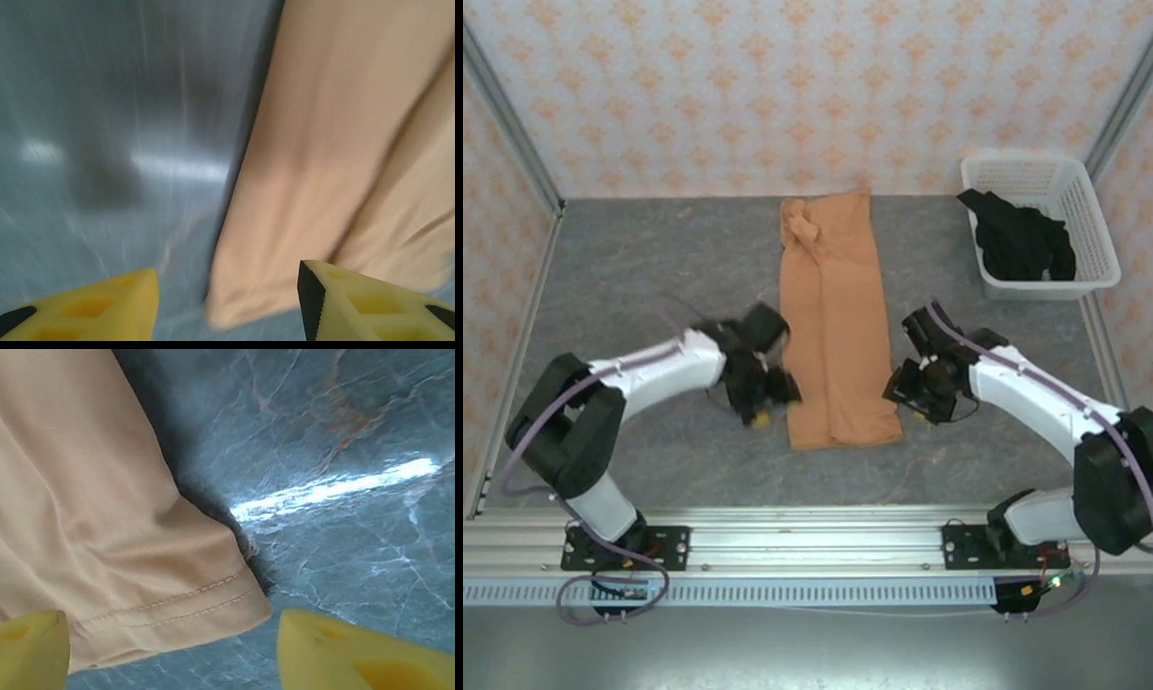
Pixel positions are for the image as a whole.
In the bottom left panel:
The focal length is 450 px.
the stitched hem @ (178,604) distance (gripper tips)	6 centimeters
